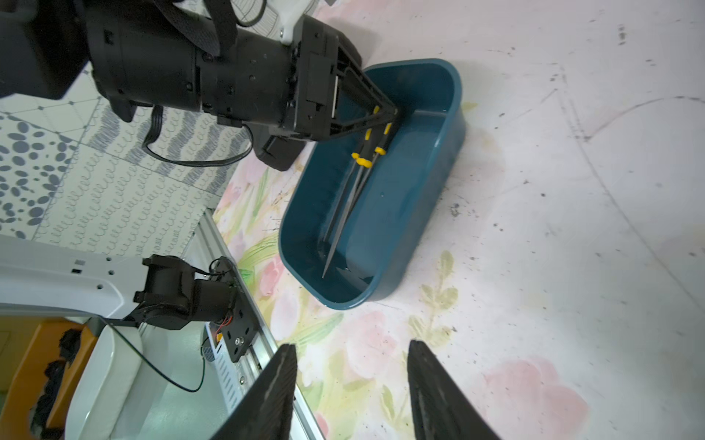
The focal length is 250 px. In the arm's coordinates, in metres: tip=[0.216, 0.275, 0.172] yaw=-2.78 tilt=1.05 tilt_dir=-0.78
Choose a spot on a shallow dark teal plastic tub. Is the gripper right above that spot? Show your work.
Shallow dark teal plastic tub: pixel (383, 231)
Where the gripper would land: (461, 348)
Gap right in the picture ≈ -0.067 m
Gap up in the picture ≈ 0.115 m
Picture right, in the arm's axes = (cos(yaw), sin(yaw)) = (cos(-2.78), sin(-2.78)) = (-0.935, -0.354)
Picture up, in the arm's axes = (-sin(yaw), cos(yaw)) = (0.354, -0.935)
Move = gap right × picture right + gap up × picture up = -0.067 × (-0.935, -0.354) + 0.115 × (0.354, -0.935) = (0.103, -0.084) m
Target = tip + move = (0.216, 0.275) + (0.103, -0.084) = (0.319, 0.191) m
Length of the move = √(0.103² + (-0.084)²) = 0.133 m
Lined up (within 0.02 m)? 0.133 ≥ 0.02, so no
